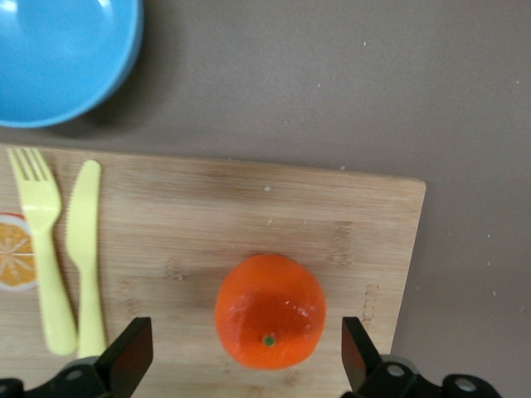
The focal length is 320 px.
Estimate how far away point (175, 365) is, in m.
0.259
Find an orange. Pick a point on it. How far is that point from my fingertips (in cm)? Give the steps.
Where the fingertips would meet: at (247, 324), depth: about 16.4 cm
Orange: at (270, 311), depth: about 19.0 cm
Forward = object depth - fingertip depth = 19.0 - 16.4 = 2.6 cm
Right of the fingertips: about 1.2 cm
Down from the fingertips: about 0.2 cm
Total distance = sqrt(forward^2 + right^2 + down^2) = sqrt(2.6^2 + 1.2^2 + 0.2^2) = 2.9 cm
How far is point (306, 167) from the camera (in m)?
0.235
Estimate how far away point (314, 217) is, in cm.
23.3
